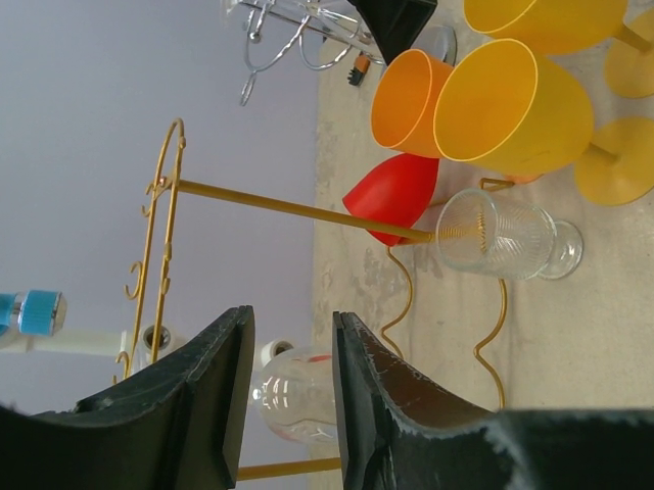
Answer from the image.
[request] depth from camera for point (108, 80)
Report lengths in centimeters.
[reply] 72.9
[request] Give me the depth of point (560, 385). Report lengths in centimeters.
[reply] 38.2
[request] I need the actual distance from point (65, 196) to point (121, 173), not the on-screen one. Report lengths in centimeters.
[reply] 9.0
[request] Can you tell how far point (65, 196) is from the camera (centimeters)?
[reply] 65.9
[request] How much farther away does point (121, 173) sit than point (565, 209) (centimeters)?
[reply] 30.1
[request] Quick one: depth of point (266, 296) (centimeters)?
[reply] 78.0
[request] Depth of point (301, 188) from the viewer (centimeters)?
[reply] 86.7
